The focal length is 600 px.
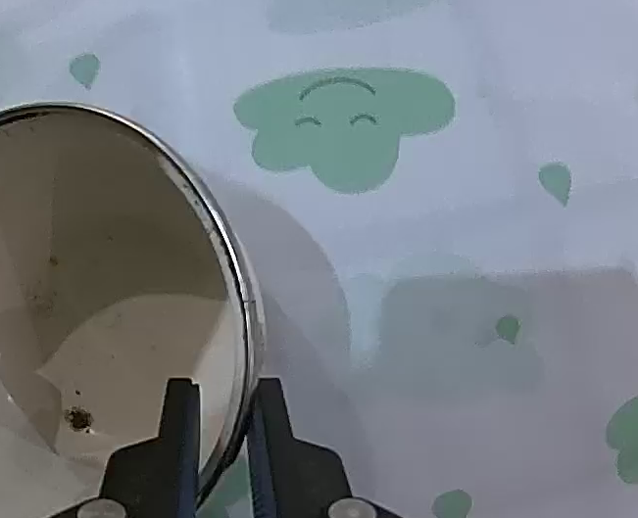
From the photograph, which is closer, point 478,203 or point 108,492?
point 108,492

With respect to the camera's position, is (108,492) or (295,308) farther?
(295,308)

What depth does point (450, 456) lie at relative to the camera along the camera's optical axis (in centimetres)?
16.7

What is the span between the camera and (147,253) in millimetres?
167

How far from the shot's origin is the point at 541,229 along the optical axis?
0.180m

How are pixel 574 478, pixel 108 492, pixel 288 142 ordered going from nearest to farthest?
pixel 108 492
pixel 574 478
pixel 288 142

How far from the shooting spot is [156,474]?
0.286ft

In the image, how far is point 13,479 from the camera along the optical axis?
5.46 inches

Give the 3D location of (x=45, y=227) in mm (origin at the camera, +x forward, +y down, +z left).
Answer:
(162, -9, 79)

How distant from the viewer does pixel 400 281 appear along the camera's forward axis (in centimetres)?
17.9

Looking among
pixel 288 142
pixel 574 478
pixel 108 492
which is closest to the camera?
pixel 108 492

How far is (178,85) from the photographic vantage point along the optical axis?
196mm

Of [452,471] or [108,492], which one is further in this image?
[452,471]

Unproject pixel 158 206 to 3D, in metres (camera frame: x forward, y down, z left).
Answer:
(0.164, -0.015, 0.045)

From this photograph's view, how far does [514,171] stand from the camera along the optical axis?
185 millimetres

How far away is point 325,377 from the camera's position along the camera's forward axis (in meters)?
0.174

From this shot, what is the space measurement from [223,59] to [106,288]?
8.8 centimetres

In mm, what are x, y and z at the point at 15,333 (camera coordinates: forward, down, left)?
(163, 23, 90)

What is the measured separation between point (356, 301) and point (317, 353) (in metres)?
0.019

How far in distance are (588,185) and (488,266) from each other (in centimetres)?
4.5

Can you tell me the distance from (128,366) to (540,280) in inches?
4.92

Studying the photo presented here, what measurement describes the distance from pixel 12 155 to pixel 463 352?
5.39 inches

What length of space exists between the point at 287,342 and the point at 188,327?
0.030 m
